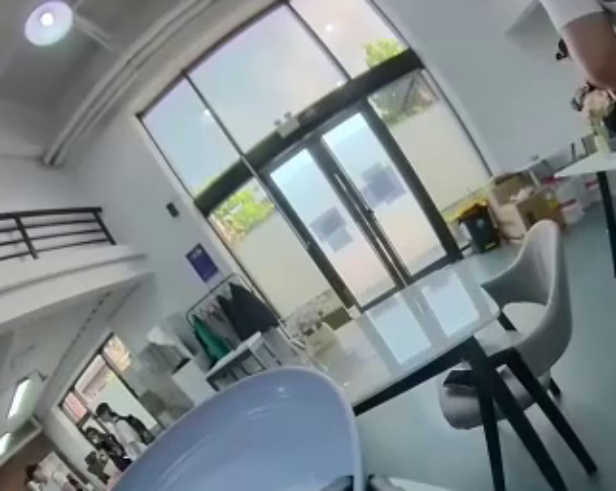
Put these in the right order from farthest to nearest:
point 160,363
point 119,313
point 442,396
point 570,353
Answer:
point 119,313 > point 160,363 > point 570,353 > point 442,396

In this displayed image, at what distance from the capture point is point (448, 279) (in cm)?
92.1

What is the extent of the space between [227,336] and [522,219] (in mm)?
3761

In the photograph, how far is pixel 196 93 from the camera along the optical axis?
4129 mm

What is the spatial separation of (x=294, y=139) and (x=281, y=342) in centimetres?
260.9

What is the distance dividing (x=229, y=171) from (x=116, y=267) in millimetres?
1889

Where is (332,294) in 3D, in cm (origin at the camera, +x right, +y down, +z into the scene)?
(32.7, 64.9, 388.5)

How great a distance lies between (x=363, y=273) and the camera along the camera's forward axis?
382.7 cm

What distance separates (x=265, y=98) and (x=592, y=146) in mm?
4205

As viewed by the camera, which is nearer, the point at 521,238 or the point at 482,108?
the point at 521,238

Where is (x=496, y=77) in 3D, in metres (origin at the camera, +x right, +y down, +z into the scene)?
(2.172, -2.258, 3.138)

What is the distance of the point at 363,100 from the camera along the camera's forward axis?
3.769m

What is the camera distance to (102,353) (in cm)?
465.0

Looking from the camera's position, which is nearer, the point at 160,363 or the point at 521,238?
the point at 521,238

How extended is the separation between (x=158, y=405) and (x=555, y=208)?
5.662 meters

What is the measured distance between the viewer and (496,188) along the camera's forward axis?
9.484 ft

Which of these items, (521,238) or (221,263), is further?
(221,263)

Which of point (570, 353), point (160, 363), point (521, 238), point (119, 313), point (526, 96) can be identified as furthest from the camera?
point (119, 313)

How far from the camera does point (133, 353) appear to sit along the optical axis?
165.89 inches

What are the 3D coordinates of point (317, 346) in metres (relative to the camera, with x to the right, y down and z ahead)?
(0.030, 0.388, 1.085)

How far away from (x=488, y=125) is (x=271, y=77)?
2.832 meters

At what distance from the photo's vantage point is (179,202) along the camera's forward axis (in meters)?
3.924

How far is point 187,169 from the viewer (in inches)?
165.81
